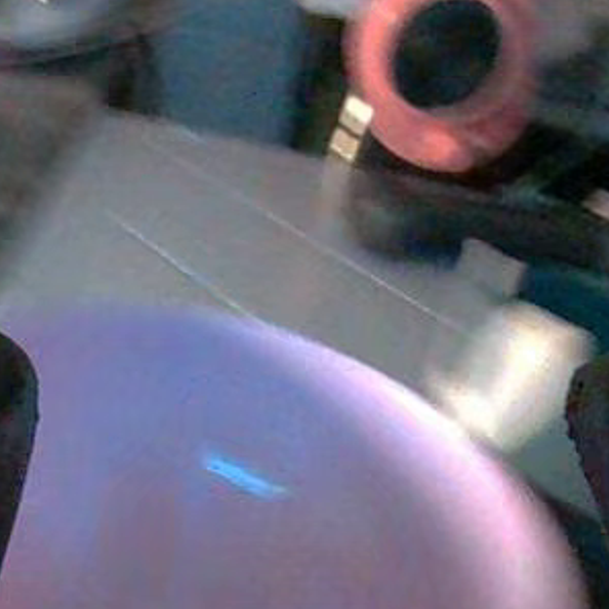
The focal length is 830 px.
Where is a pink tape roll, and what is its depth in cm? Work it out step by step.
Position in the image: (452, 101)
Opposite edges: (347, 61), (532, 61)
Span in the image = 532 - 347 = 185 px
Physical span ≈ 13.0 cm
Distance from the camera = focal length × physical span / span in the image = 830 × 13.0 / 185 = 58.3 cm
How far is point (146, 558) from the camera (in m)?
0.20
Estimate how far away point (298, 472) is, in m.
0.22
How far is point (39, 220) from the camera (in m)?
0.43
